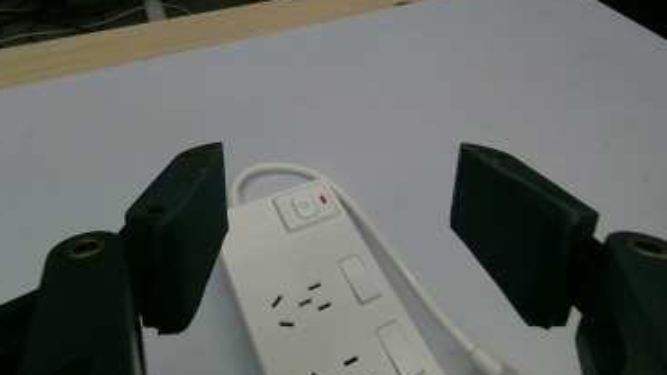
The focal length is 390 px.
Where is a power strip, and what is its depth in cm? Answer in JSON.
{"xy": [330, 325], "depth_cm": 21.6}
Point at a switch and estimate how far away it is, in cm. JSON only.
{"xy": [404, 361], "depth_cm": 20.5}
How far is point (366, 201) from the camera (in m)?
0.300
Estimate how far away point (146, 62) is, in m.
0.383
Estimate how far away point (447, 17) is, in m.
0.480
